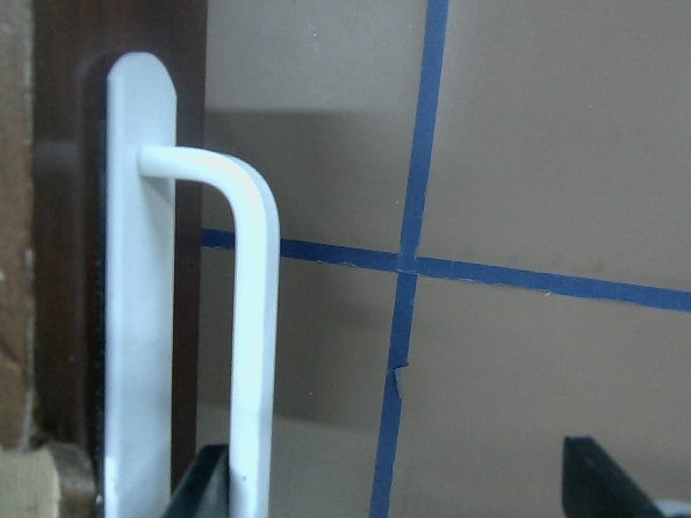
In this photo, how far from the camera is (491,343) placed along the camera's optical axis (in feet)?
0.895

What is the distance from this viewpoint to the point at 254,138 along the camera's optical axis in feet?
0.938

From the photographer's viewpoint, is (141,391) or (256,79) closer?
(141,391)

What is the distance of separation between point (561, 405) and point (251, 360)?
19.6 centimetres

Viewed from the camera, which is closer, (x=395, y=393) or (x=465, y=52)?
(x=465, y=52)

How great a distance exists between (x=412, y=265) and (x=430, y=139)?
0.064m

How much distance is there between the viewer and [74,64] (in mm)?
122

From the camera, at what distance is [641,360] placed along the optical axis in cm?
26.0

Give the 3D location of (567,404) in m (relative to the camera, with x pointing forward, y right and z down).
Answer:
(0.269, 0.112, 0.074)

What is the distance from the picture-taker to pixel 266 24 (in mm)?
278

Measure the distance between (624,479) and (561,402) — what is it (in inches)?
6.24

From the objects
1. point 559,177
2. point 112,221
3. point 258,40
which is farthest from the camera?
point 258,40

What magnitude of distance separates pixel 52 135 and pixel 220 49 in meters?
0.186

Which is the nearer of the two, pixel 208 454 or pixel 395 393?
pixel 208 454

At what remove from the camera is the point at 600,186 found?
0.255 meters

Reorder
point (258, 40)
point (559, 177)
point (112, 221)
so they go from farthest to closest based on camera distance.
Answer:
point (258, 40) > point (559, 177) > point (112, 221)

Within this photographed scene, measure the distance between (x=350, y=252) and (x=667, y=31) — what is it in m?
0.183

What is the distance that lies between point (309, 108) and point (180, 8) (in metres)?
0.127

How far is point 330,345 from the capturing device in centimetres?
29.0

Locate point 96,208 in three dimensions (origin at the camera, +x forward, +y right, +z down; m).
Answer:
(0.131, -0.060, -0.012)

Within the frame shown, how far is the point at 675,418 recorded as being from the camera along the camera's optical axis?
0.851ft

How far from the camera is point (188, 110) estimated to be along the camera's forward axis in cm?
16.4

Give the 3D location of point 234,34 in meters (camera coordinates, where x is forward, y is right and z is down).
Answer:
(0.282, -0.059, -0.118)
